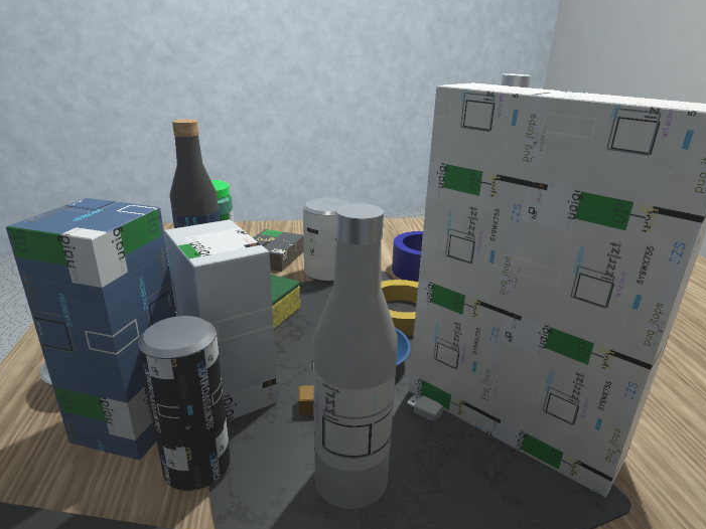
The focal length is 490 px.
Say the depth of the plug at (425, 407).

around 18.4 inches

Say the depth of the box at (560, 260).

around 14.1 inches

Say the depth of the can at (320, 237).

around 27.6 inches

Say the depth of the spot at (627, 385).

around 13.8 inches

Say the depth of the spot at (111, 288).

around 14.2 inches

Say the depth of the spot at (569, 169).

around 13.2 inches

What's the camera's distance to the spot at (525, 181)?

around 14.1 inches

